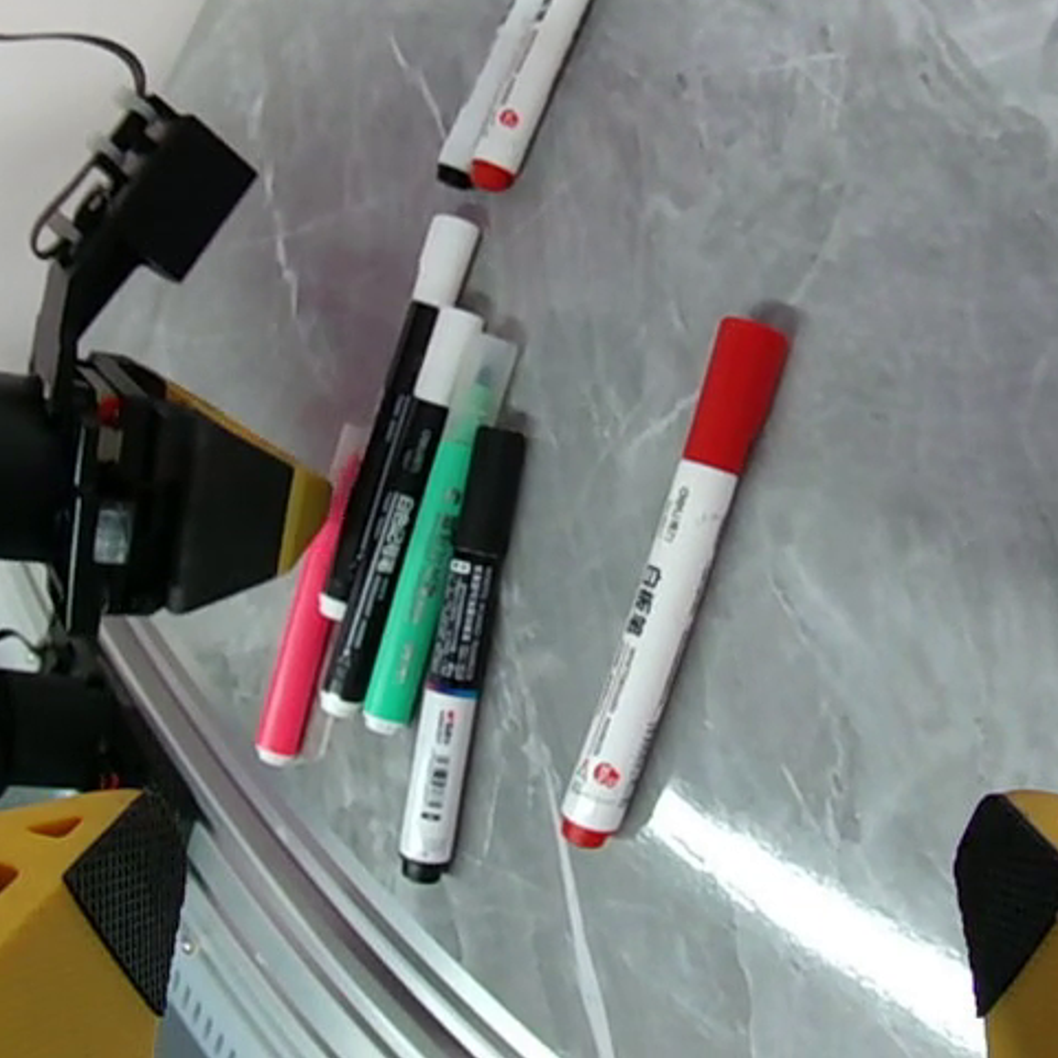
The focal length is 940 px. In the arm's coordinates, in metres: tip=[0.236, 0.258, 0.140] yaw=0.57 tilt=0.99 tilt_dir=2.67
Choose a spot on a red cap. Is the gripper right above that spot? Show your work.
Red cap: pixel (740, 392)
Where the gripper would land: (934, 758)
Gap right in the picture ≈ -0.039 m
Gap up in the picture ≈ 0.093 m
Picture right, in the arm's axes = (cos(yaw), sin(yaw)) = (cos(0.57), sin(0.57)) = (0.842, 0.540)
Picture up, in the arm's axes = (-sin(yaw), cos(yaw)) = (-0.540, 0.842)
Move = gap right × picture right + gap up × picture up = -0.039 × (0.842, 0.540) + 0.093 × (-0.540, 0.842) = (-0.083, 0.057) m
Target = tip + move = (0.236, 0.258) + (-0.083, 0.057) = (0.153, 0.315) m
Distance to move = √((-0.083)² + 0.057²) = 0.101 m
Lined up (within 0.02 m)? 0.101 ≥ 0.02, so no
